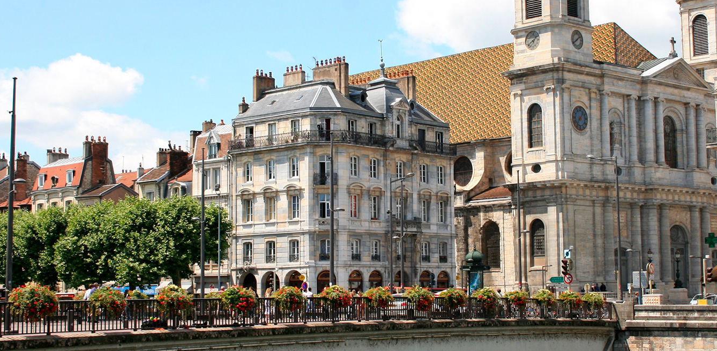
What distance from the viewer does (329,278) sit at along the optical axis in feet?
195

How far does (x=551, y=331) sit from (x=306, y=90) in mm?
31250

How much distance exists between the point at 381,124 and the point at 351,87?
3.97 metres

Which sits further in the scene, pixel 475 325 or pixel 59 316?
pixel 475 325

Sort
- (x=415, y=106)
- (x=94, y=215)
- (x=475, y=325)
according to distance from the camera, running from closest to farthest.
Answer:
(x=475, y=325) < (x=94, y=215) < (x=415, y=106)

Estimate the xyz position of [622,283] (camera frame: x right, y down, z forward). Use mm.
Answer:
(14908, 6087, 66216)

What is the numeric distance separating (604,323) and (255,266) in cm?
2795

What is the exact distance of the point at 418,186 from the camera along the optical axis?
6428 cm

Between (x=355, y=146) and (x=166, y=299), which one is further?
(x=355, y=146)

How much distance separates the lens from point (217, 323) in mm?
25377

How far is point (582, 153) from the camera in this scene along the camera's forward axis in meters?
67.7

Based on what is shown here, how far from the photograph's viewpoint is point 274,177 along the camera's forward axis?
61.5m

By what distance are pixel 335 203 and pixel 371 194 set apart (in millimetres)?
2538

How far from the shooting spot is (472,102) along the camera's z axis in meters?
79.4

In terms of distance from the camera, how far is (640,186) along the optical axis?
228ft

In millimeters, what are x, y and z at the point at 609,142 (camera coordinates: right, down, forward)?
(14820, -1958, 69031)

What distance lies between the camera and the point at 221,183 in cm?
6626

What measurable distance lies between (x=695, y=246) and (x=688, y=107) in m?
8.84

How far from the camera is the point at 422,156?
6511cm

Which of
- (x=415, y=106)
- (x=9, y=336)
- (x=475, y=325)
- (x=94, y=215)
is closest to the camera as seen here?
(x=9, y=336)

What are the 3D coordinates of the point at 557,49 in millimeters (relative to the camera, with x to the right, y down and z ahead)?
(11381, -7217, 67000)

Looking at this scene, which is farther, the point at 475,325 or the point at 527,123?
the point at 527,123

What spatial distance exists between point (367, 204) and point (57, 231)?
15.6 metres
